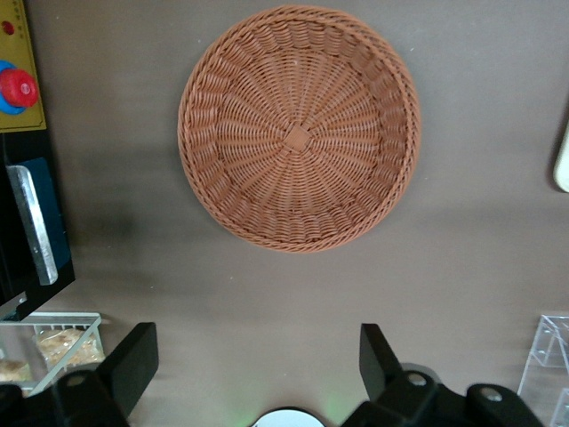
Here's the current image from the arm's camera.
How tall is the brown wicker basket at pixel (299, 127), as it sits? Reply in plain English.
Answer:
In this pose, the height of the brown wicker basket at pixel (299, 127) is 0.056 m.
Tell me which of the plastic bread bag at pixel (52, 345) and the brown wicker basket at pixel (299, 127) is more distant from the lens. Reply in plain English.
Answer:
Measured from the camera, the farther of the plastic bread bag at pixel (52, 345) and the brown wicker basket at pixel (299, 127) is the plastic bread bag.
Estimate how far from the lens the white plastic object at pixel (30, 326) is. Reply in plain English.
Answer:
The white plastic object at pixel (30, 326) appears at a camera distance of 0.599 m.
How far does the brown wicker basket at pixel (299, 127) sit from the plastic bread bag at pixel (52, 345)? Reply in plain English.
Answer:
Between the plastic bread bag at pixel (52, 345) and the brown wicker basket at pixel (299, 127), the distance is 0.551 m.
